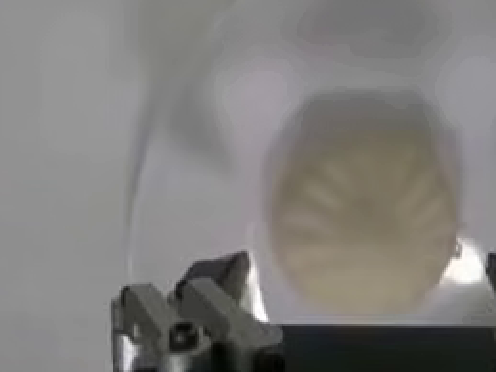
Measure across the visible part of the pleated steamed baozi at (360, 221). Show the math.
Real span ≈ 8.1 cm
Edge pixels: (270, 221), (456, 221)
Span in pixels = 456 − 270 = 186 px
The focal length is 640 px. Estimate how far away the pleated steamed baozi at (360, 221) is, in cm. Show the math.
Distance from the camera = focal length × real span / span in pixels = 640 × 8.1 / 186 = 27.9 cm
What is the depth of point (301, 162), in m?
0.271
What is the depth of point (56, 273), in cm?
27.3
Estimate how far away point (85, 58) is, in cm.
27.6
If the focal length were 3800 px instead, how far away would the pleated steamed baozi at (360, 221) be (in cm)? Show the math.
Distance from the camera = focal length × real span / span in pixels = 3800 × 8.1 / 186 = 165.5 cm
